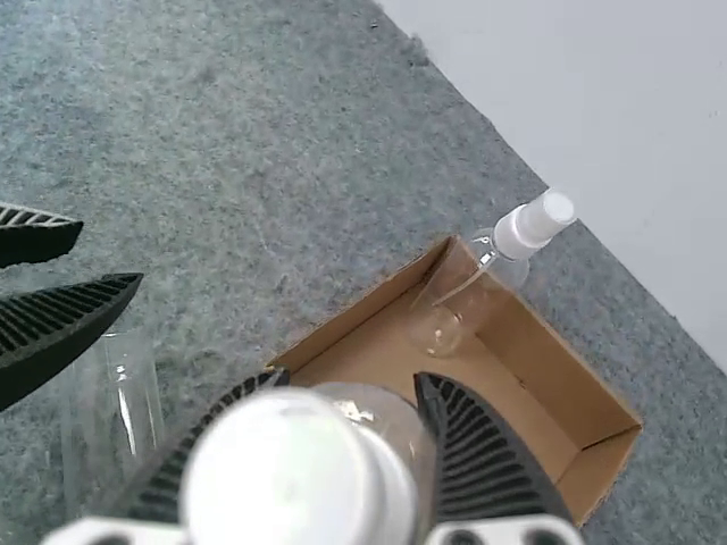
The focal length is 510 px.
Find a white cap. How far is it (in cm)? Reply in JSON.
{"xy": [528, 227], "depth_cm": 23.5}
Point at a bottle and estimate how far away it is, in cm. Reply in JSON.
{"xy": [460, 295], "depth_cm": 30.4}
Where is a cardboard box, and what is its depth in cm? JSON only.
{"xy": [579, 430], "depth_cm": 33.1}
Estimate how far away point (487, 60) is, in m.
0.48
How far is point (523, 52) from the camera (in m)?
0.45
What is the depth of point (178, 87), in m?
0.40
